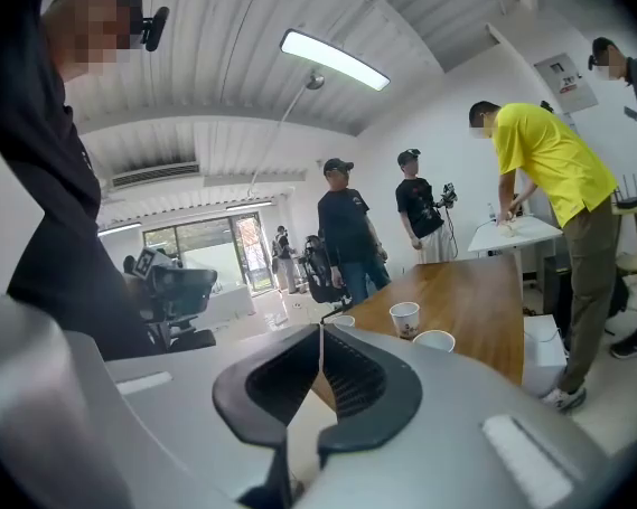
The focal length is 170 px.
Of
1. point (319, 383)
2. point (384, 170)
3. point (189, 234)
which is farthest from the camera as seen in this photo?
point (189, 234)

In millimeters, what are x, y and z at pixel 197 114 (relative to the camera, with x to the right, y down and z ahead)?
(-1284, -1437, 1198)

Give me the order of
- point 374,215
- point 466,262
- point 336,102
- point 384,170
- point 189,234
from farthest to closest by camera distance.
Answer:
point 189,234, point 374,215, point 384,170, point 336,102, point 466,262

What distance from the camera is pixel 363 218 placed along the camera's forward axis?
1326mm

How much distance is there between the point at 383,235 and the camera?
8.432ft

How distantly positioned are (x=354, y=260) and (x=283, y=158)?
2735 millimetres

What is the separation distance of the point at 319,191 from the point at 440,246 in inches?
110.06

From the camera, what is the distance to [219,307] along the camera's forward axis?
10.357 ft

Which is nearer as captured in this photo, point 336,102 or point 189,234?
point 336,102

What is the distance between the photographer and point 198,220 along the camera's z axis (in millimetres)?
4172

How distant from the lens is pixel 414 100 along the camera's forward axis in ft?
4.935

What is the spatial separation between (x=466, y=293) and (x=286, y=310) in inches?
119.12

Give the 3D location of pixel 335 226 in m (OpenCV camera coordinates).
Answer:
(0.133, -0.221, 1.312)

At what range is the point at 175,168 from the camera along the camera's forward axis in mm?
1804

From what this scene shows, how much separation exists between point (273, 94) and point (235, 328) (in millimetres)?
3522

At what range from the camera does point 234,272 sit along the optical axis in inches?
182.20

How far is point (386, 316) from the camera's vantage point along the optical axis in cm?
55.1

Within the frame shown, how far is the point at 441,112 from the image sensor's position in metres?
1.329

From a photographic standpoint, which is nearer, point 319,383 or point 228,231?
point 319,383

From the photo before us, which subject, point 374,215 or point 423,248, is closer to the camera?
point 423,248

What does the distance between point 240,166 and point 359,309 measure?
10.854 feet

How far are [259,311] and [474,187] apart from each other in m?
4.074

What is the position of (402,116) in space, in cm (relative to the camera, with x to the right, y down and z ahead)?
(115.6, -187.4, 173.3)
